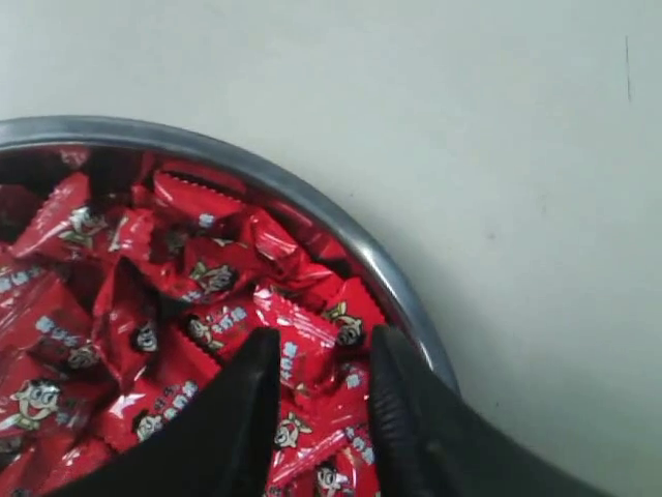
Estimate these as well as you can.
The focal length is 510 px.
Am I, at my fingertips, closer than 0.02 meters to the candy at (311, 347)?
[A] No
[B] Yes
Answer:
[A] No
